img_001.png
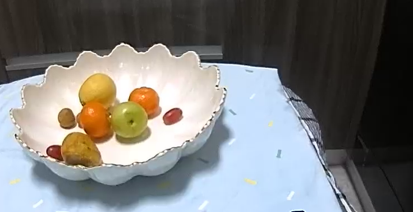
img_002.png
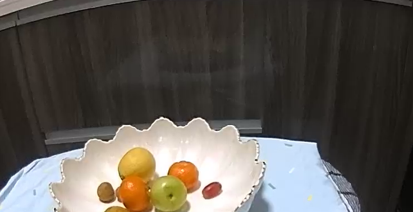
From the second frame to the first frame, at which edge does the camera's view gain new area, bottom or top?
bottom
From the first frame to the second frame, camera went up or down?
up
